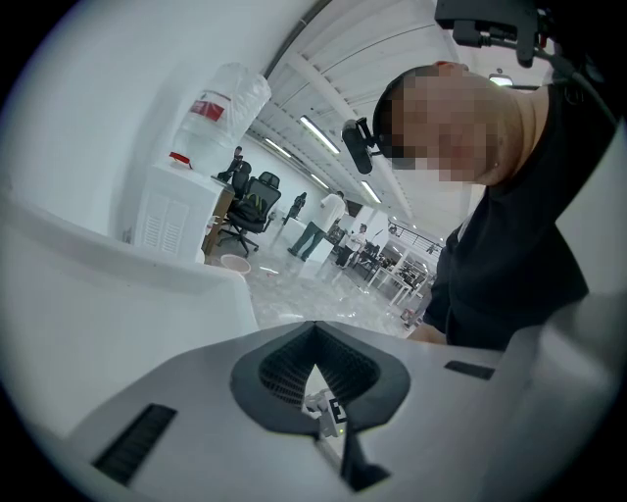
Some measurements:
[request] Point column 413, row 241 is how far from the camera?
[reply] About 4.52 m.
[request] What depth would a depth sensor at the camera report for point column 338, row 179?
[reply] Around 5.30 m.
[request] Is the distance from the camera to point column 334, row 135 greater than the distance to point column 300, row 167? True or false?
[reply] False
[request] how far point column 413, row 241 from point column 271, row 238
[reply] Best guess: 4.57 m.
[request] I'd like the distance from the camera to point column 424, row 176.
[reply] I'd say 2.50 m.
[request] depth of point column 307, row 115
[reply] The camera is 2.72 m from point column 307, row 115.
[request] how far away is point column 271, row 238 from the camera in this shot
[reply] Somewhere near 3.20 m.
